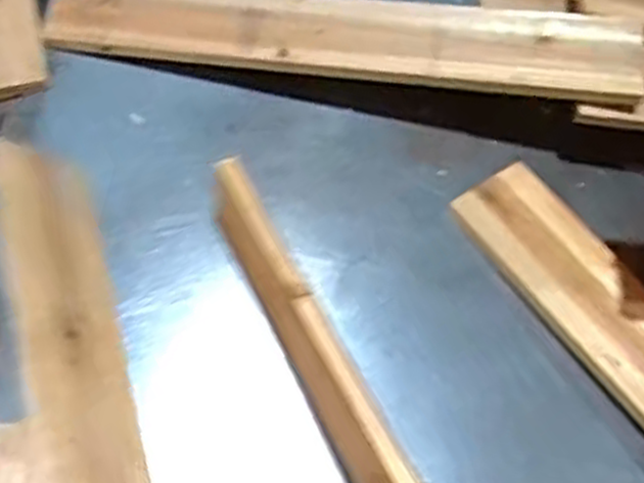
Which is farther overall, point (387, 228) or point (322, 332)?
point (387, 228)

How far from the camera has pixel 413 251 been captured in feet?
2.193

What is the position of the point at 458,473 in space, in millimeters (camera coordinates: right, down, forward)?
(95, 162, 576)

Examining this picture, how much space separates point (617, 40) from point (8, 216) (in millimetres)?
486

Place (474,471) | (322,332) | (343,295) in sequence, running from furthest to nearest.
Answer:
(343,295) → (474,471) → (322,332)

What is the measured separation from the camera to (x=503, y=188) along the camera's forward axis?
0.679 meters

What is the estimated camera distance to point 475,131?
71.3cm

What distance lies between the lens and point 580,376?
62.8cm

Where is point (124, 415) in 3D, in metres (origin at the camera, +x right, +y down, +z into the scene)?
(-0.132, 0.117, 0.549)

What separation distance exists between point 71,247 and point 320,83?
25.9 cm

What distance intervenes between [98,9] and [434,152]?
1.050 feet

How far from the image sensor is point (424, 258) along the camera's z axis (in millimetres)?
667

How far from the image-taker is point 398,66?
2.207 ft

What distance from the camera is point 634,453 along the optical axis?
602 mm

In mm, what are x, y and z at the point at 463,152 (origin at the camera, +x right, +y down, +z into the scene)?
(123, -77, 713)

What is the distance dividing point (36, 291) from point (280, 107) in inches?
10.49

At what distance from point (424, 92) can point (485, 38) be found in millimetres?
67

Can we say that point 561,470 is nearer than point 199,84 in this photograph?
Yes

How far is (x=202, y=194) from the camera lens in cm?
65.3

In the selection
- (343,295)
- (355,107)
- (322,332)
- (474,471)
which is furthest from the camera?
(355,107)

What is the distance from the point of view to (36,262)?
1.795 feet

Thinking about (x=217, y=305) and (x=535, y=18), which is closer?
(x=217, y=305)

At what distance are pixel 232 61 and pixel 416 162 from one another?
0.179 meters
